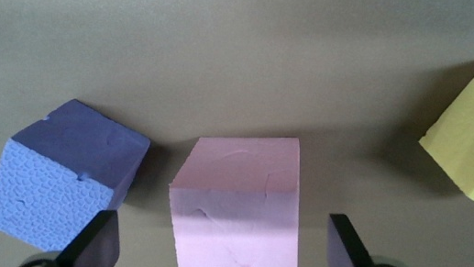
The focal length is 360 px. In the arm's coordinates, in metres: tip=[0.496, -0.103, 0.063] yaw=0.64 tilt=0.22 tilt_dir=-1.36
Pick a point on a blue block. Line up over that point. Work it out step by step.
Blue block: pixel (69, 167)
Going straight down, the gripper lands at: (226, 218)
Offset right in the picture ≈ -0.079 m
Offset up in the picture ≈ 0.025 m
Picture right, in the arm's axes = (cos(yaw), sin(yaw)) = (cos(0.64), sin(0.64)) = (0.802, 0.597)
Picture up, in the arm's axes = (-sin(yaw), cos(yaw)) = (-0.597, 0.802)
Move = offset right × picture right + offset up × picture up = -0.079 × (0.802, 0.597) + 0.025 × (-0.597, 0.802) = (-0.078, -0.027) m
Goal = tip + move = (0.496, -0.103) + (-0.078, -0.027) = (0.418, -0.130) m
Distance to move = √((-0.078)² + (-0.027)²) = 0.083 m
Lined up to begin with (within 0.02 m)? 0.083 ≥ 0.02, so no
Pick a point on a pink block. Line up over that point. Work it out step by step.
Pink block: pixel (236, 189)
Going straight down, the gripper lands at: (226, 218)
Offset right in the picture ≈ 0.006 m
Offset up in the picture ≈ 0.016 m
Picture right, in the arm's axes = (cos(yaw), sin(yaw)) = (cos(0.64), sin(0.64)) = (0.802, 0.597)
Picture up, in the arm's axes = (-sin(yaw), cos(yaw)) = (-0.597, 0.802)
Move = offset right × picture right + offset up × picture up = 0.006 × (0.802, 0.597) + 0.016 × (-0.597, 0.802) = (-0.005, 0.016) m
Goal = tip + move = (0.496, -0.103) + (-0.005, 0.016) = (0.491, -0.087) m
Distance to move = √((-0.005)² + 0.016²) = 0.017 m
Lined up to begin with (within 0.02 m)? 0.017 < 0.02, so yes
